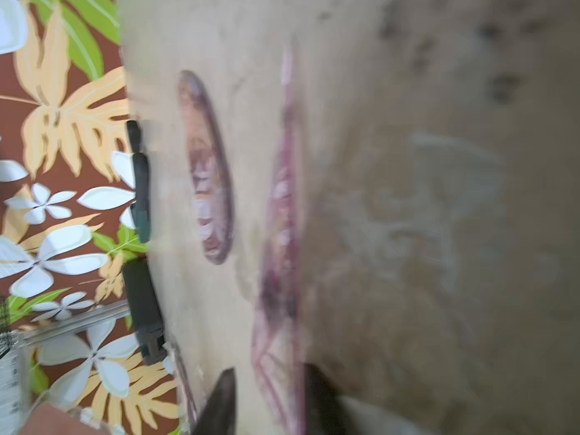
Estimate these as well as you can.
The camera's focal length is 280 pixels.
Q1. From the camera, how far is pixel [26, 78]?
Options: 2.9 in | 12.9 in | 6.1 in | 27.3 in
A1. 12.9 in

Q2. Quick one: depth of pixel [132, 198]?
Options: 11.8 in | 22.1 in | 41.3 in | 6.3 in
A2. 22.1 in

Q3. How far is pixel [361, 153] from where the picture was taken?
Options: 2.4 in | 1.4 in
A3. 2.4 in

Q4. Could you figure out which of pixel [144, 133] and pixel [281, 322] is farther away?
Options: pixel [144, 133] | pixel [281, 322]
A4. pixel [144, 133]

